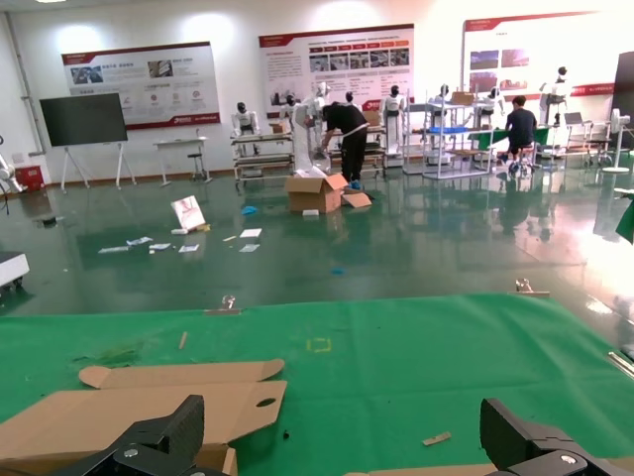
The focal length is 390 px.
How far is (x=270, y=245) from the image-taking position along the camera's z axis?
374.3cm

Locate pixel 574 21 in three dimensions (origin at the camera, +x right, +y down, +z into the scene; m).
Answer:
(3.585, -3.082, 5.398)

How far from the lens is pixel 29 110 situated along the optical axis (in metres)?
5.811

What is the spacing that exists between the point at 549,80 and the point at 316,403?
6.691 meters

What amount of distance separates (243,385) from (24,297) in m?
3.133

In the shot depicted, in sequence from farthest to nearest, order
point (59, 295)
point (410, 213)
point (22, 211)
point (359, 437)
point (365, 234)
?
point (22, 211)
point (410, 213)
point (365, 234)
point (59, 295)
point (359, 437)

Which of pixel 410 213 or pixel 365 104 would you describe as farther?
pixel 365 104

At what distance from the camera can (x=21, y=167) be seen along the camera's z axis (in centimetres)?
567.8

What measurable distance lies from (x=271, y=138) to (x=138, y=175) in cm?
233.2

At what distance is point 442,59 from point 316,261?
14.258 feet

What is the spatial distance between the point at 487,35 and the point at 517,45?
45.4cm

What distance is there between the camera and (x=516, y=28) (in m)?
5.499

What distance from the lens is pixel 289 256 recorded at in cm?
344.0

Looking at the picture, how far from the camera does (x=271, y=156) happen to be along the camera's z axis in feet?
22.757

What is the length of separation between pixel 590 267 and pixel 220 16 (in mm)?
5717

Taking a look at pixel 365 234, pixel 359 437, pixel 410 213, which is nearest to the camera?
pixel 359 437

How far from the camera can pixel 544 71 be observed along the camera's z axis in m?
5.638

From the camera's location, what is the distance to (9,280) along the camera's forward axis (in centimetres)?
276.7

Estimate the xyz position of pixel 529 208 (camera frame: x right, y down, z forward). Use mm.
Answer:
(2305, -348, 4228)

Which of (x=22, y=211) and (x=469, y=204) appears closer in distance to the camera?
(x=469, y=204)

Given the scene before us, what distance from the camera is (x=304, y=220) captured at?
179.28 inches

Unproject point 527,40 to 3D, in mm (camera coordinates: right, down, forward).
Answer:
(3003, -2887, 5534)
